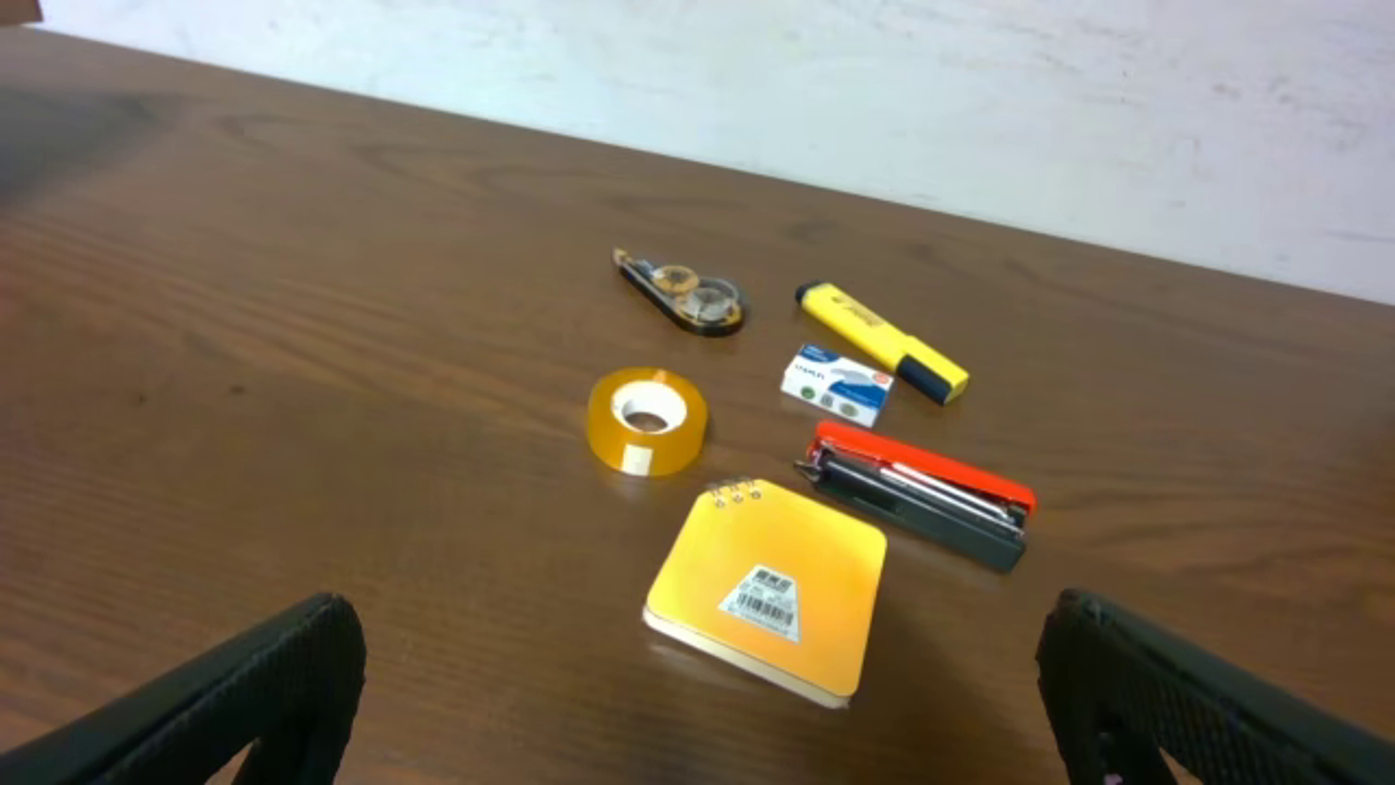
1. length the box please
5.1 cm
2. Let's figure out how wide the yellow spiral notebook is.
7.8 cm
